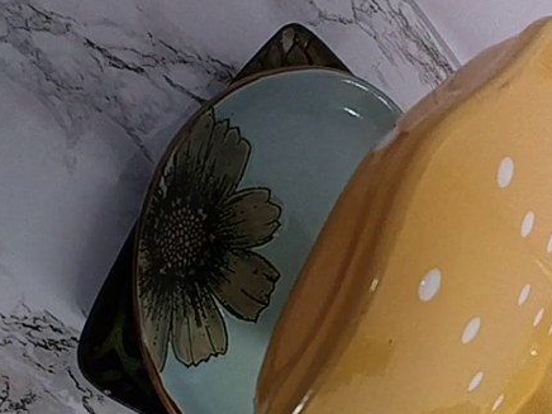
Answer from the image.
**Question:** Judge whether the spot at (12, 131) lies more than 7 cm away from the camera. Answer yes or no.
**Answer:** yes

**Question:** Judge whether the spot at (471, 27) lies more than 60 cm away from the camera. Answer yes or no.
**Answer:** no

**Question:** Judge whether the spot at (193, 261) lies more than 8 cm away from the camera. Answer yes or no.
**Answer:** yes

**Question:** Judge whether the spot at (465, 412) lies more than 6 cm away from the camera. Answer yes or no.
**Answer:** yes

**Question:** Judge whether the spot at (112, 153) lies more than 7.8 cm away from the camera. Answer yes or no.
**Answer:** yes

**Question:** Judge whether the spot at (85, 196) lies more than 8 cm away from the camera. Answer yes or no.
**Answer:** yes

**Question:** What depth does the camera see the spot at (196, 203) at? (in cm)
**Answer:** 16.9 cm or so.

**Question:** If you stretched a string from the spot at (471, 27) straight to the spot at (12, 131), how long would it be? (in cm)
**Answer:** approx 36.0 cm

